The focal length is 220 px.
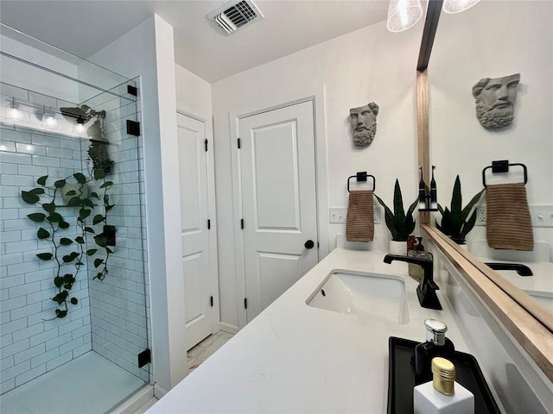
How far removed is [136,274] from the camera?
1.54 meters

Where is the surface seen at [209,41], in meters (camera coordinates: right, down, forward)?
(-0.50, -1.24, 1.66)

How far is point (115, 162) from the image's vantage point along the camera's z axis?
63.5 inches

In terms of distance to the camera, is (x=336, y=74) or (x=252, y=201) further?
(x=252, y=201)

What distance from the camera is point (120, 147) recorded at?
1.58m

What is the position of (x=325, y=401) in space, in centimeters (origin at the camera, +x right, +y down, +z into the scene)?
(9, 37, 42)

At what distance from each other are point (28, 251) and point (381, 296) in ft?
7.75

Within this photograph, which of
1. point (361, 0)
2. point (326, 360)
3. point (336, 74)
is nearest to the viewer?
point (326, 360)

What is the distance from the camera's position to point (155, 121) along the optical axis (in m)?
1.40

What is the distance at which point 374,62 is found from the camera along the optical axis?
5.11ft

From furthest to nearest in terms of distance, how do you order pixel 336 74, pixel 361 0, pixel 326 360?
pixel 336 74 → pixel 361 0 → pixel 326 360

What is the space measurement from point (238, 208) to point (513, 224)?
73.9 inches

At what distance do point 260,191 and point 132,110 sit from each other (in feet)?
3.64

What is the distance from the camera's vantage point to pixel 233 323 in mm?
2197

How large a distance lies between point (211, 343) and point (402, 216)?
1964 mm

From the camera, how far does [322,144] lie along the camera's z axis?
1.74 m

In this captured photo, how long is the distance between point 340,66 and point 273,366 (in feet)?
6.23

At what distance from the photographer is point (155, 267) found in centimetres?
143

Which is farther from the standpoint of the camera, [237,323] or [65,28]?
[237,323]

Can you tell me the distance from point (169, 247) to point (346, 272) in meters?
1.08

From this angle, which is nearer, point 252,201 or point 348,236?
point 348,236

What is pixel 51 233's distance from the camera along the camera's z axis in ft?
5.58

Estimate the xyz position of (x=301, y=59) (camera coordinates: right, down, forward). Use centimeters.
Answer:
(21, -121, 181)
